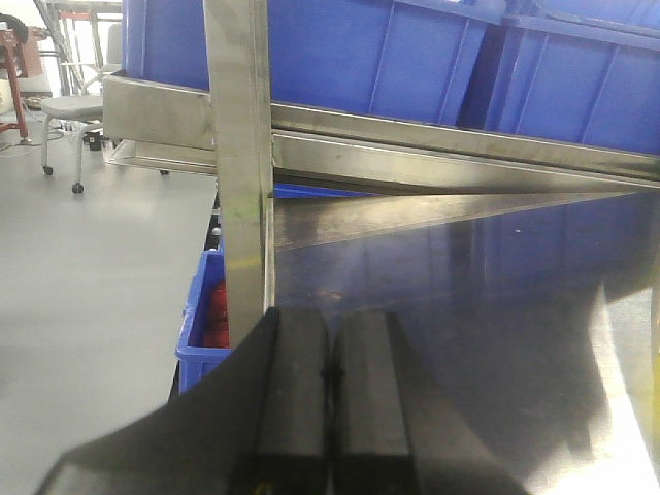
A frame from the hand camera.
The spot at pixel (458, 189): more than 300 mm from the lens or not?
yes
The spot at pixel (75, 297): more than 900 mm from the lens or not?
yes
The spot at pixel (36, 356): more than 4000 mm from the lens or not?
no
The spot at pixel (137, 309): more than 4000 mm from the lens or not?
no
